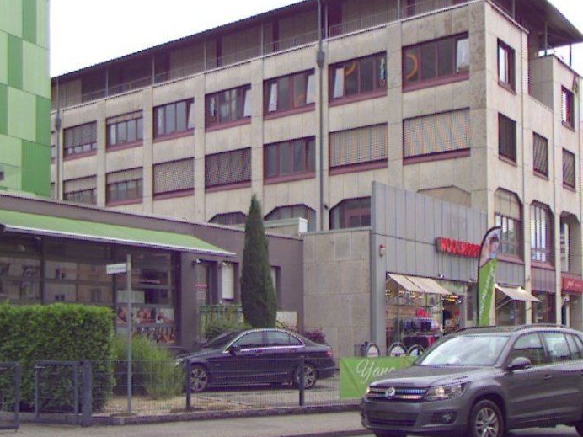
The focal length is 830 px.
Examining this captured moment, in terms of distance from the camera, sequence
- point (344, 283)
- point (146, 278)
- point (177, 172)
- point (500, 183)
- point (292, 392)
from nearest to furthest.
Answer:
point (292, 392) → point (146, 278) → point (344, 283) → point (500, 183) → point (177, 172)

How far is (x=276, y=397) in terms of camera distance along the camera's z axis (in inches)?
624

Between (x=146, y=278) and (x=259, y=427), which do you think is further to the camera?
(x=146, y=278)

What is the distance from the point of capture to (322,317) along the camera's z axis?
2702 centimetres

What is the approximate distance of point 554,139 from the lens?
4245 centimetres

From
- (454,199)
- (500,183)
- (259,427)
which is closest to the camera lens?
(259,427)

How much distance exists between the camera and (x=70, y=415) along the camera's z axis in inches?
512

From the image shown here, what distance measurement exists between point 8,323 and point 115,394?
279cm

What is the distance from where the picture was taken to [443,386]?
10.9 metres

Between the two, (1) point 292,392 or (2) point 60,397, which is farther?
(1) point 292,392

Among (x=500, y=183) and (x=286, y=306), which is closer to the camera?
(x=286, y=306)

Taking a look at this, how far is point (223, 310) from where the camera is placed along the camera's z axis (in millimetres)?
22483

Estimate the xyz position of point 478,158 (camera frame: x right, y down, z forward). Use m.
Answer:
(7.39, -2.22, 34.41)

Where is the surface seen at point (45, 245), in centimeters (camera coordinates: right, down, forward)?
(-580, 60, 1915)

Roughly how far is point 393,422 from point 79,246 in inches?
588

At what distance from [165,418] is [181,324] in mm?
9152

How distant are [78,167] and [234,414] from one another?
120ft

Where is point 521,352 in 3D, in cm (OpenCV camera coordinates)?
(311, 178, 1156)

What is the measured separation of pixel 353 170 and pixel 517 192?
23.6 ft

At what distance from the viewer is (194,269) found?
2436cm

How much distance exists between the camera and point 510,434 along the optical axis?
11.6 m

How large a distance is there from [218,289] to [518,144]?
62.2 ft

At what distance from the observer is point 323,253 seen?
27218 millimetres
